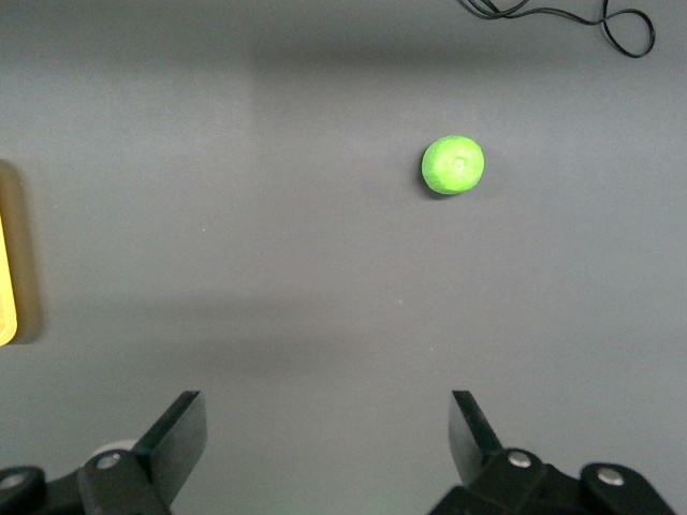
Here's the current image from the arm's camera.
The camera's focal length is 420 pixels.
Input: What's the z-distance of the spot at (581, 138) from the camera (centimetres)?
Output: The camera is 55.4 cm from the spot at (581, 138).
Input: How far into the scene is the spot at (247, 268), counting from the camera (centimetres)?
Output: Around 58.4 cm.
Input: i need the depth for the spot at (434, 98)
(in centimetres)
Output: Roughly 54.5 cm.
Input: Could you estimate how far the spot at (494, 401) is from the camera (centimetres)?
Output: Somewhere near 62.0 cm.
